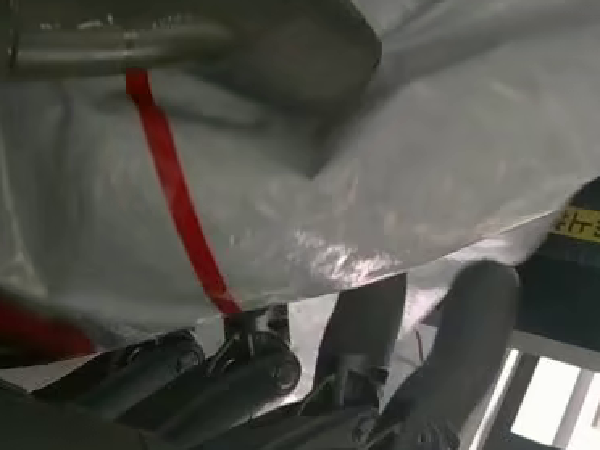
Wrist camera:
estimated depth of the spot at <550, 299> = 15.0 inches.
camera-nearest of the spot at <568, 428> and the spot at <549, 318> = The spot at <549, 318>.
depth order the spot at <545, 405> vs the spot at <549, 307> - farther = The spot at <545, 405>.
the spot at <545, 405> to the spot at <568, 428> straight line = 5.1 inches.
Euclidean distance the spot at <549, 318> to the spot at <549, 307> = 0.3 inches.
